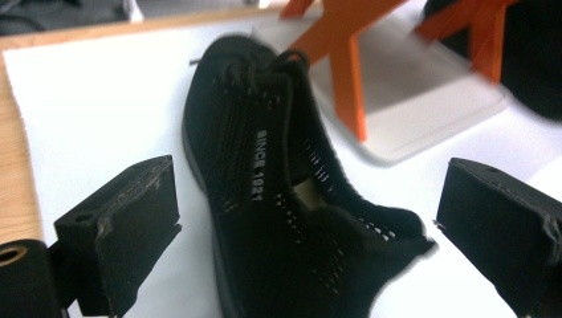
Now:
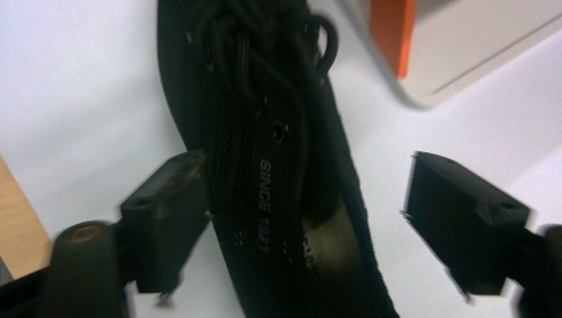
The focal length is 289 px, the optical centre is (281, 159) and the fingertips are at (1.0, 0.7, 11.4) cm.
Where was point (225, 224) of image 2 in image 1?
[217, 199]
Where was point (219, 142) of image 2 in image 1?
[227, 136]
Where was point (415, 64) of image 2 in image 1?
[373, 136]
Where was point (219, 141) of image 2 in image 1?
[227, 135]
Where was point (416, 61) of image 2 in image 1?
[373, 134]
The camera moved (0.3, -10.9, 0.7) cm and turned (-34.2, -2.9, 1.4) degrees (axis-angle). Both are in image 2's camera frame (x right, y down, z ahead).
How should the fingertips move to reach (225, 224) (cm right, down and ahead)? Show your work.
Match in image 1: (217, 199)
Lens distortion: small
With the camera's turn undone = (217, 199) rotated by (34.2, 2.9, -1.4) degrees = (226, 18)
Parallax in y = 18 − 224 = -206 px
Pixels from centre = 18 − 159 = -141 px
Depth = (focal length × move down − pixels from centre × move ahead) ÷ parallax = (289 × (-10.9) − (-141) × 0.7) ÷ (-206) = (-3150.1 − (-98.7)) ÷ (-206) = -3051.4 ÷ (-206) = 14.8 cm
Right of the camera = (x − centre x) × depth ÷ focal length = (225 − 281) × 14.8 ÷ 289 = -2.9 cm
Down from the camera = (y − centre y) × depth ÷ focal length = (224 − 159) × 14.8 ÷ 289 = 3.3 cm
Offset = (right, down, depth) − fingertips = (-2.9, 3.3, 14.8) − (1.0, 0.7, 11.4) = (-3.9, 2.6, 3.4) cm
Between the fingers? no
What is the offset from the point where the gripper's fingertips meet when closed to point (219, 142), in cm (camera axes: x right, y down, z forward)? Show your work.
Match in image 1: (227, 136)
Lens distortion: small
With the camera's turn undone = (227, 136) rotated by (34.2, 2.9, -1.4) degrees = (227, -70)
Parallax in y = -70 − 142 = -212 px
Pixels from centre = -70 − 159 = -229 px
Depth = (focal length × move down − pixels from centre × move ahead) ÷ parallax = (289 × (-10.9) − (-229) × 0.7) ÷ (-212) = (-3150.1 − (-160.3)) ÷ (-212) = -2989.8 ÷ (-212) = 14.1 cm
Right of the camera = (x − centre x) × depth ÷ focal length = (219 − 281) × 14.1 ÷ 289 = -3.0 cm
Down from the camera = (y − centre y) × depth ÷ focal length = (142 − 159) × 14.1 ÷ 289 = -0.8 cm
Offset = (right, down, depth) − fingertips = (-3.0, -0.8, 14.1) − (1.0, 0.7, 11.4) = (-4.0, -1.5, 2.7) cm
Between the fingers? no
